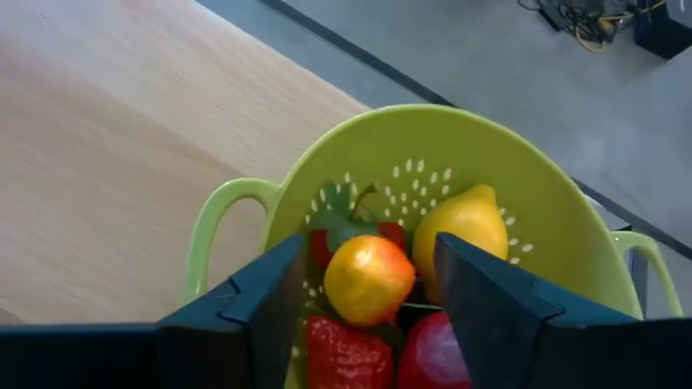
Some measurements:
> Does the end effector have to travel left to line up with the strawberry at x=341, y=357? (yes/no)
Yes.
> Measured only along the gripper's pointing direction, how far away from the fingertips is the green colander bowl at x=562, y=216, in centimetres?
5.6 cm.
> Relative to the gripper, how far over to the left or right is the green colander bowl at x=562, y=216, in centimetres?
9.3 cm right, roughly.
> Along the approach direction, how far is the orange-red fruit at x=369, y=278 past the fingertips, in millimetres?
18 mm along the approach axis.
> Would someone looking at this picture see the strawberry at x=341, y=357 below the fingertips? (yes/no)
Yes.
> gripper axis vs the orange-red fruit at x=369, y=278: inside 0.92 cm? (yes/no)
No.
